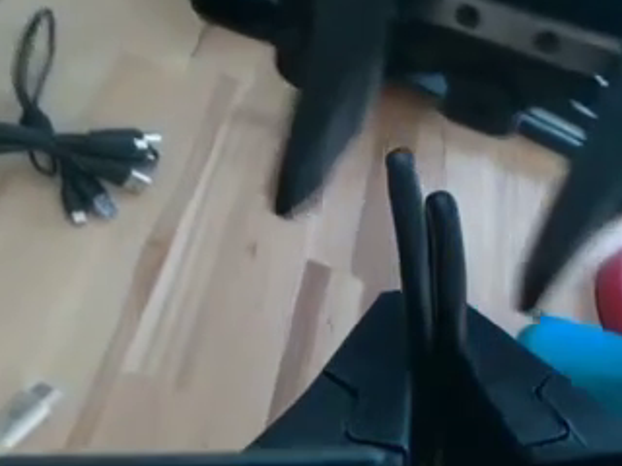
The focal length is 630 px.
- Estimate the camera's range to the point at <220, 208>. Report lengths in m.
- Around 0.442 meters.
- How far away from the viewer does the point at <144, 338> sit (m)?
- The camera is 0.380 meters from the point at <144, 338>.
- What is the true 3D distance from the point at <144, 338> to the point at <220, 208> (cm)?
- The distance is about 10.6 centimeters.
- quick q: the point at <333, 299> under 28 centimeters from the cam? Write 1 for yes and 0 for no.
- 0
